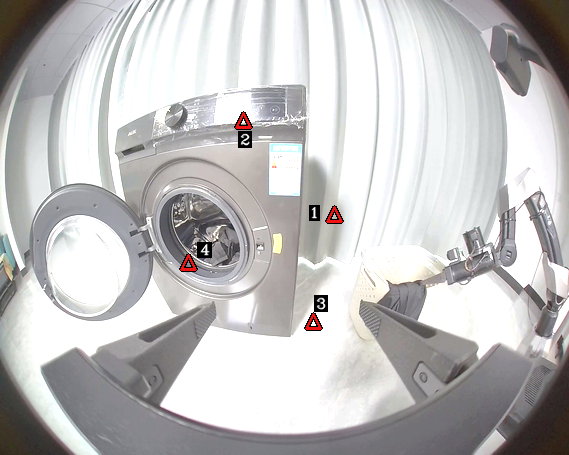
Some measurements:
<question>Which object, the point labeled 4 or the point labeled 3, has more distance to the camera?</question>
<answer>point labeled 3</answer>
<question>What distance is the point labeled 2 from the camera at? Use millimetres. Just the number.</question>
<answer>265</answer>
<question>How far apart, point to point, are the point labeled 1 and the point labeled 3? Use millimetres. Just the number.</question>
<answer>644</answer>
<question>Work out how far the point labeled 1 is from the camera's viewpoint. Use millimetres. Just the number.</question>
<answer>968</answer>
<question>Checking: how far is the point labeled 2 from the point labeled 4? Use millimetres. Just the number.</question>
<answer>497</answer>
